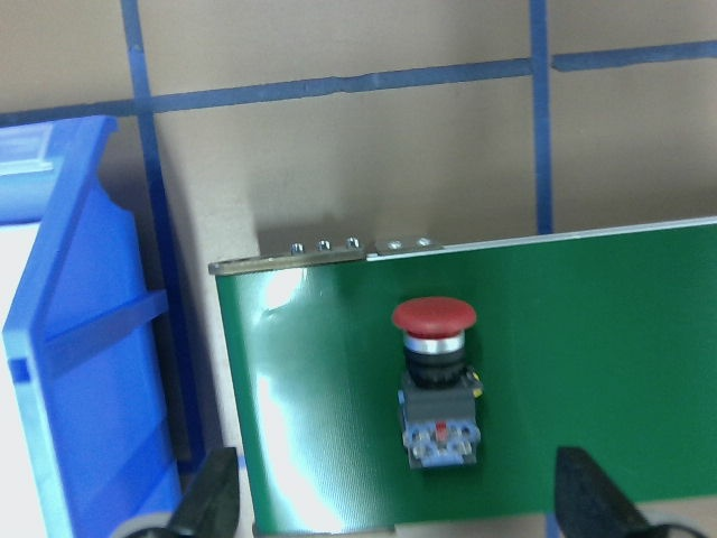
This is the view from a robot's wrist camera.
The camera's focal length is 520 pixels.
**Tell me how far into the scene point x=603, y=397 sits, measured from the camera.**
27.2 cm.

**For this image, determine the depth of point x=298, y=423.**
It's 27.7 cm away.

**Judge whether point x=455, y=242 lies more than 20 cm away from the camera.**
yes

**what depth is point x=327, y=91 at**
I'd estimate 31.4 cm.

**How far into the scene is point x=105, y=235, counting from the camera?**
It's about 27.9 cm away.

**What's the range from the camera to point x=337, y=67?**
Estimated at 31.2 cm.

